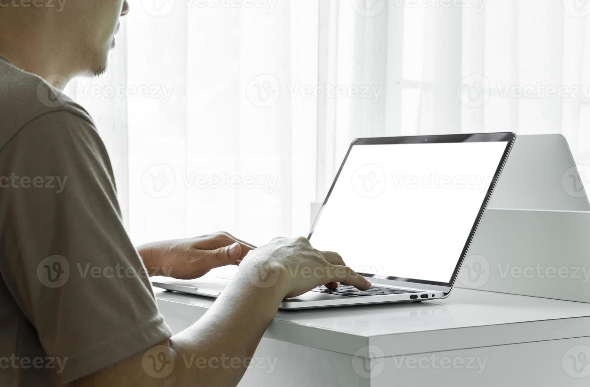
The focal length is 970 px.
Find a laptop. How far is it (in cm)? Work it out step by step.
Position in the image: (396, 218)
Opposite edges: (157, 286), (514, 138)
Size in the image = √((514 - 157)² + (286 - 138)²) = 386 px
Actual size ≈ 45.9 cm
Depth = focal length × actual size / size in the image = 970 × 45.9 / 386 = 115.3 cm
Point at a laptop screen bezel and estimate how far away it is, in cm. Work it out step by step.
Position in the image: (431, 141)
Opposite edges: (313, 243), (514, 137)
Size in the image = √((514 - 313)² + (243 - 137)²) = 227 px
Actual size ≈ 27.1 cm
Depth = focal length × actual size / size in the image = 970 × 27.1 / 227 = 115.8 cm
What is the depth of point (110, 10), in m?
0.949
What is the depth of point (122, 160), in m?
1.609
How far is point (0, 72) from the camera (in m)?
0.848
